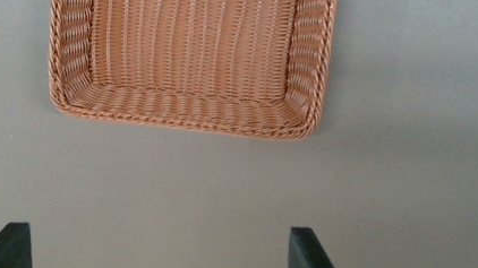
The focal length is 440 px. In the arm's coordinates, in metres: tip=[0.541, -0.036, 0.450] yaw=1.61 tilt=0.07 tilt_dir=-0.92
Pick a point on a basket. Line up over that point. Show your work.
Basket: at (190, 28)
Spot straight below the gripper: (198, 89)
Gap right in the image ≈ -0.009 m
Gap up in the image ≈ 0.083 m
Image right, in the arm's axes = (cos(yaw), sin(yaw)) = (cos(1.61), sin(1.61)) = (-0.039, 0.999)
Image up, in the arm's axes = (-sin(yaw), cos(yaw)) = (-0.999, -0.039)
Move = gap right × image right + gap up × image up = -0.009 × (-0.039, 0.999) + 0.083 × (-0.999, -0.039) = (-0.083, -0.012) m
Target = tip + move = (0.541, -0.036) + (-0.083, -0.012) = (0.458, -0.048) m
Length of the move = √((-0.083)² + (-0.012)²) = 0.084 m
Lined up already (within 0.02 m)? 0.084 ≥ 0.02, so no
